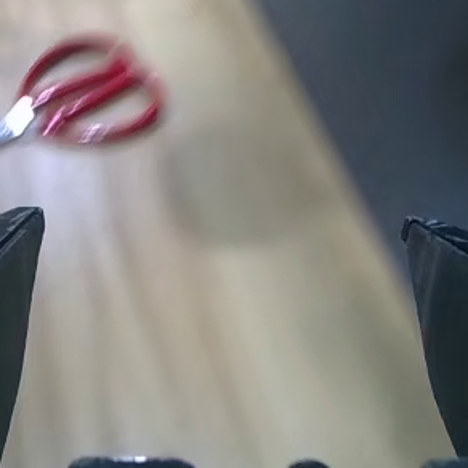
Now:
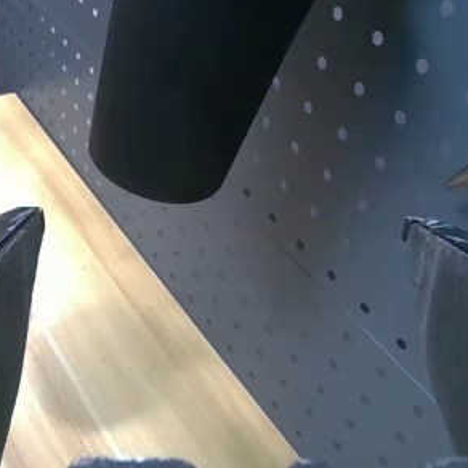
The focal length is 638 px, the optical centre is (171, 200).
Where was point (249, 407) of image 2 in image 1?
[381, 269]
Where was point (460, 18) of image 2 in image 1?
out of view
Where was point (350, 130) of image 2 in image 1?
out of view
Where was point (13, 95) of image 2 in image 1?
out of view
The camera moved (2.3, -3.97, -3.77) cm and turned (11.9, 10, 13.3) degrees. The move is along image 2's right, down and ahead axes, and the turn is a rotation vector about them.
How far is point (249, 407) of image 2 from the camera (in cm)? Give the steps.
Match in image 1: (381, 269)
Lens distortion: small
Without the rotation = (381, 269) rotated by (-11.9, -10, -13.3) degrees = (294, 363)
Shift in x = 294 - 249 = 45 px
Pixels from centre = 294 - 171 = 123 px
Depth = (focal length · move right - pixels from centre · move ahead) / shift = (638 · 2.3 - 123 · (-3.77)) / 45 = (1467.4 - (-463.71)) / 45 = 1931.11 / 45 = 42.9 cm
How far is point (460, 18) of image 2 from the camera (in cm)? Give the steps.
Match in image 1: out of view, so can't triangulate
Estimated depth ≈ 22.9 cm
